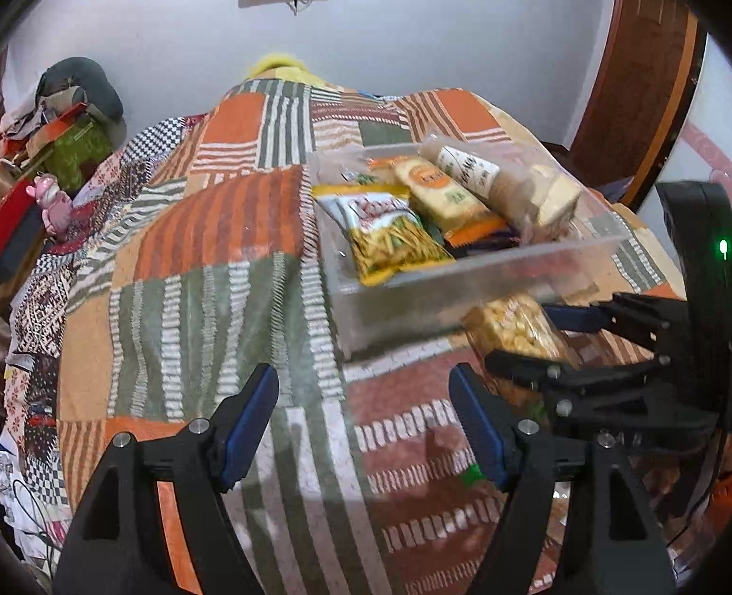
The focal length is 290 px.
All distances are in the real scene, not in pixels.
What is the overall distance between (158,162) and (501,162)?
90.2cm

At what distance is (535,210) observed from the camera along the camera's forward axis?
17.9 centimetres

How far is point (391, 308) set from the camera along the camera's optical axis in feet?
0.544

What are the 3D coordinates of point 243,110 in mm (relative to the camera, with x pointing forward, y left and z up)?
(493, 262, 398)

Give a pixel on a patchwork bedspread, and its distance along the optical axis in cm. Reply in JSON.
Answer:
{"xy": [212, 251], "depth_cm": 23.0}

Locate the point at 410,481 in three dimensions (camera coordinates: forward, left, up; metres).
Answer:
(0.149, -0.027, -0.110)

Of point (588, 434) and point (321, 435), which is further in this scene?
point (321, 435)

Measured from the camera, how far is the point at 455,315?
196 millimetres

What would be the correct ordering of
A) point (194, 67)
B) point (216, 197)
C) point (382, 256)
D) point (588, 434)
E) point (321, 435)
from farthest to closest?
1. point (194, 67)
2. point (216, 197)
3. point (321, 435)
4. point (382, 256)
5. point (588, 434)

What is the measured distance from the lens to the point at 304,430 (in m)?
0.172

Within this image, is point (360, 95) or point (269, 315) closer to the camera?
point (269, 315)

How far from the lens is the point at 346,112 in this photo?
486 mm

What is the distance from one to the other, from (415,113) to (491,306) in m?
0.556

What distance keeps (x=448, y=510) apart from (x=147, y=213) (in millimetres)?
507

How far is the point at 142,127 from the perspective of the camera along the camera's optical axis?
1.011m

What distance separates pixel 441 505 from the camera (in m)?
0.137

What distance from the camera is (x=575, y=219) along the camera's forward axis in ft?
0.949

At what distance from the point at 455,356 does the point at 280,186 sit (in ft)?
0.784
